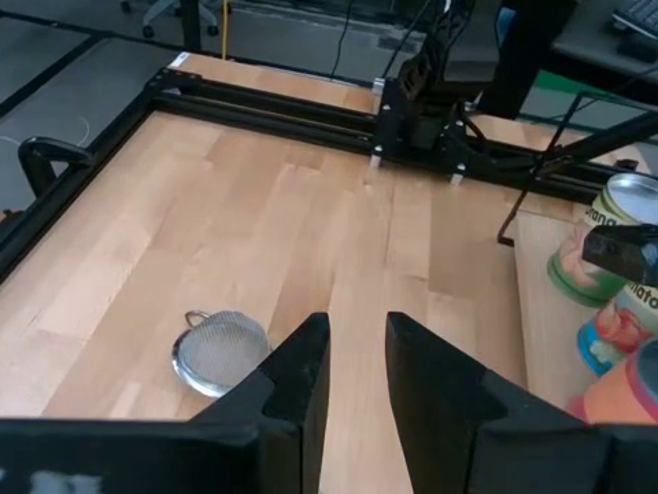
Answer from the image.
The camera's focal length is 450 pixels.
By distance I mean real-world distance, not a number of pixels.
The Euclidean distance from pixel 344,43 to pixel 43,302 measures 270.3 cm.
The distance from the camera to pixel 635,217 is 34.5 cm.
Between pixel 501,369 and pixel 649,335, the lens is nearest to pixel 649,335.
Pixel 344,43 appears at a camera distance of 272.6 cm.
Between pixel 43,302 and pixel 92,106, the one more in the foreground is pixel 43,302.
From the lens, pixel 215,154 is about 55.4 cm away.
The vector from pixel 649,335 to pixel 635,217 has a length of 9.1 cm.
